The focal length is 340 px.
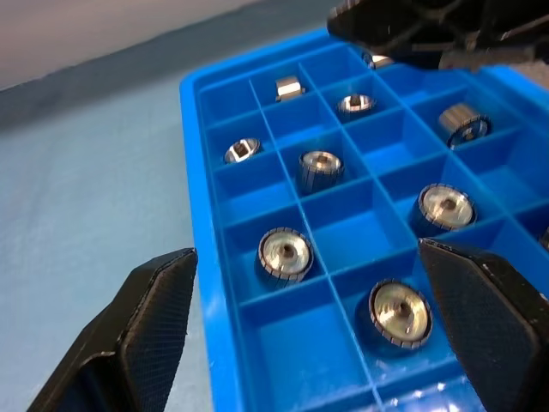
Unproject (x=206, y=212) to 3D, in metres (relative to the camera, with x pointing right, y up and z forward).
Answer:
(-0.042, -0.001, 0.205)

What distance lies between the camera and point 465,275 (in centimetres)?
8.1

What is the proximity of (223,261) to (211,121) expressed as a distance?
0.584 feet

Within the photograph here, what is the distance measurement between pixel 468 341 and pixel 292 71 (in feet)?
0.96

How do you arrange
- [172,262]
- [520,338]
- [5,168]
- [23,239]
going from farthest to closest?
[5,168] > [23,239] > [172,262] > [520,338]

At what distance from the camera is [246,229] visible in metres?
0.22

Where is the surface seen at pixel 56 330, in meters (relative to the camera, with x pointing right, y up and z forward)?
(-0.165, -0.091, 0.251)

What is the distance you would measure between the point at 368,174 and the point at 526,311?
0.559 feet

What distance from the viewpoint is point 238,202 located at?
0.878 feet

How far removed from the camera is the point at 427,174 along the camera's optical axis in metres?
0.23

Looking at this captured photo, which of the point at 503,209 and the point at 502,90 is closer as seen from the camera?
the point at 503,209

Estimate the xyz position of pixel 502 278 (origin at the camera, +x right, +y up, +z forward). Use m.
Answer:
(0.049, -0.015, 0.072)

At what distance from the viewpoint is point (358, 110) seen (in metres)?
0.28

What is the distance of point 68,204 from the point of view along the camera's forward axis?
337mm

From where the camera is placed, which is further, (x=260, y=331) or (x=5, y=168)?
(x=5, y=168)

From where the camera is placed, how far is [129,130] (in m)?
0.40

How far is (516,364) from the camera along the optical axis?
2.51 inches

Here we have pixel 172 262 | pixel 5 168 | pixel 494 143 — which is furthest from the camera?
pixel 5 168

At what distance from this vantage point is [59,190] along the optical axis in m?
0.35

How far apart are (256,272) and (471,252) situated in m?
0.15

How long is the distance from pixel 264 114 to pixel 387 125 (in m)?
0.10

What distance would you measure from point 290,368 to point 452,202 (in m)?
0.14
